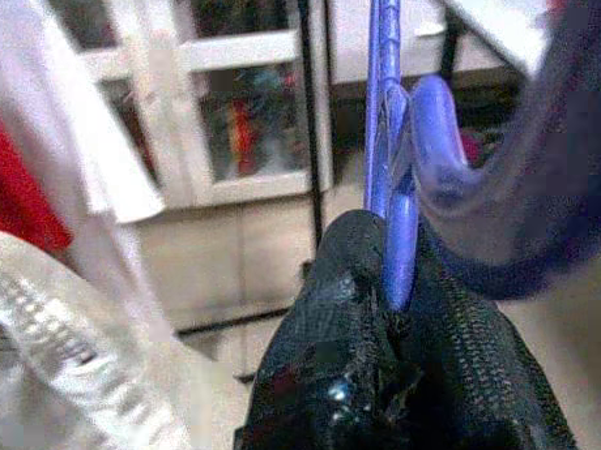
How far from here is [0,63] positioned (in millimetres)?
608

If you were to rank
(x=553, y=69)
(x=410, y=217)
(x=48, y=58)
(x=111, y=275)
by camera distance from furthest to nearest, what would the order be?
(x=111, y=275)
(x=48, y=58)
(x=410, y=217)
(x=553, y=69)

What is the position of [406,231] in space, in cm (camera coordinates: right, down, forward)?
(1.5, 0.1, 7.4)

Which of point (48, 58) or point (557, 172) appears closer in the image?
point (557, 172)

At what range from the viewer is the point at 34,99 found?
620 mm

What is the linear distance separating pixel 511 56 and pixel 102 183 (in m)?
0.456

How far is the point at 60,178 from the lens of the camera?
66.7cm

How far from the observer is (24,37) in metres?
0.563

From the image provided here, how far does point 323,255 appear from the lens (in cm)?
7.9

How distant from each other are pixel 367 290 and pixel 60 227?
66.9 centimetres

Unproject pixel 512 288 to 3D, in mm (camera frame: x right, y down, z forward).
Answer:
(23, 7, 55)

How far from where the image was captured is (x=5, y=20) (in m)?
0.561

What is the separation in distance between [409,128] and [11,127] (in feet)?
2.182

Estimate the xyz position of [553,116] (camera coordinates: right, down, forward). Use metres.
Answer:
(0.025, -0.011, 0.050)

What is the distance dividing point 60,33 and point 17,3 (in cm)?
4.6

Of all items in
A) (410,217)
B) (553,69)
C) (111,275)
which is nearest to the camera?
(553,69)

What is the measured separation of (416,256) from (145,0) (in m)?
1.129

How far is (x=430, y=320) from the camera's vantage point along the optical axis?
6.5cm

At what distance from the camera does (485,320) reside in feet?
0.207

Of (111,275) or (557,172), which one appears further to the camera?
(111,275)

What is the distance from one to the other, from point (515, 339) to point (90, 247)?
0.751 meters

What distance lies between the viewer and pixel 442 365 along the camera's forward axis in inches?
2.39
